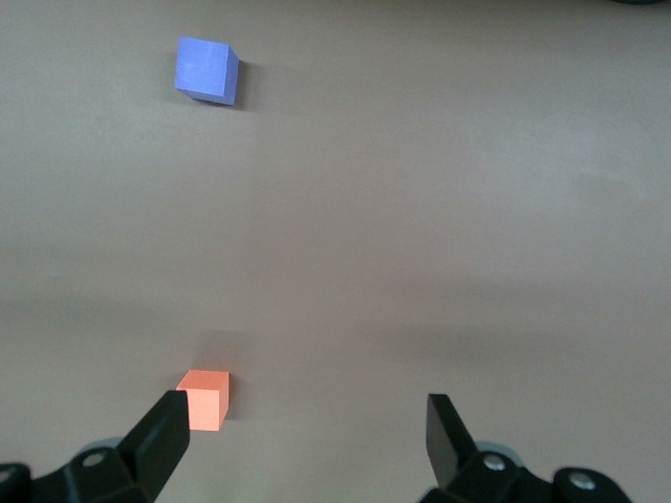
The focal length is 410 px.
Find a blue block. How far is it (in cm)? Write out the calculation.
Location: (206, 75)
Opposite edges: (176, 66), (237, 75)
Apparent size = sqrt((237 - 176)**2 + (75 - 66)**2) = 62 px
Actual size ~ 7.5 cm
Distance = focal length * actual size / apparent size = 410 * 7.5 / 62 = 49.6 cm
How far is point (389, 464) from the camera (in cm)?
66.6
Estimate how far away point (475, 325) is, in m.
0.63
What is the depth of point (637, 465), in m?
0.69
